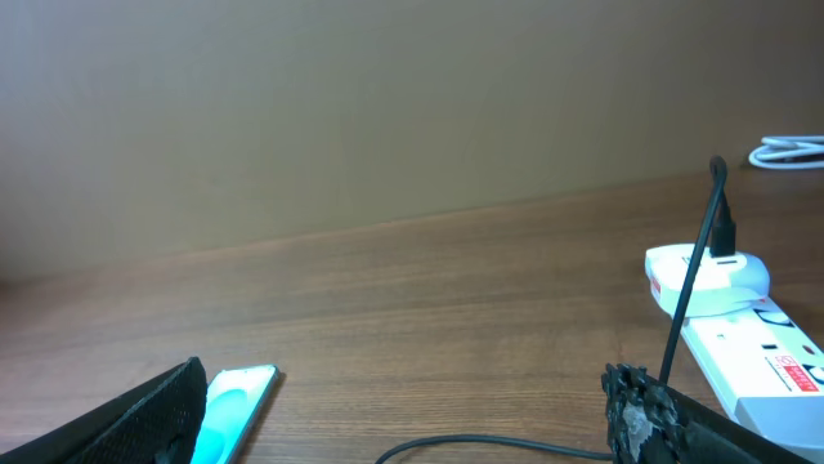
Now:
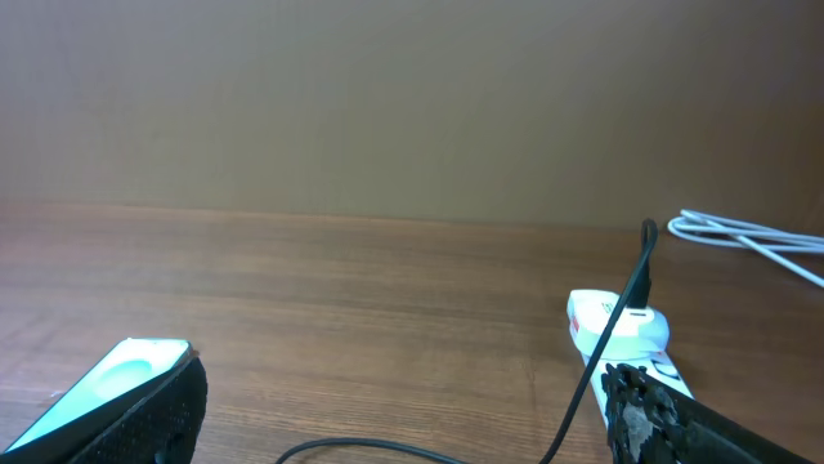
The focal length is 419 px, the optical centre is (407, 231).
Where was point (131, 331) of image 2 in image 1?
[224, 364]
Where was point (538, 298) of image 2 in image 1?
[612, 264]
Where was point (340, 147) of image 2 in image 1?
[381, 154]
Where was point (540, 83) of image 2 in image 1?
[569, 41]
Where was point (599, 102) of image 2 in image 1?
[639, 44]
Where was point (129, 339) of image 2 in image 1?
[223, 371]
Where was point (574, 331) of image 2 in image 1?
[657, 293]
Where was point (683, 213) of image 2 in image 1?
[765, 141]
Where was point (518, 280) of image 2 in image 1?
[586, 250]
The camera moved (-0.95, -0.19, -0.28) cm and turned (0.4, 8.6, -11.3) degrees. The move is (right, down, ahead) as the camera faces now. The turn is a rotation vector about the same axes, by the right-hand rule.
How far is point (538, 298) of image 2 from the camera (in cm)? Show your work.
Same point in image 1: (612, 264)
Lens distortion: small
With the camera's turn undone = (612, 264) rotated by (-0.4, -8.6, 11.3) degrees = (529, 296)
Parallax in x = 529 - 538 = -9 px, too small to triangulate
Depth ≈ 45.2 cm
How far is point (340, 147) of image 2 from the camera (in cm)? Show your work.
Same point in image 1: (381, 154)
Lens distortion: small
With the camera's turn undone = (381, 154) rotated by (-0.4, -8.6, 11.3) degrees = (333, 146)
Parallax in x = 333 - 340 = -7 px, too small to triangulate
Depth ≈ 61.2 cm
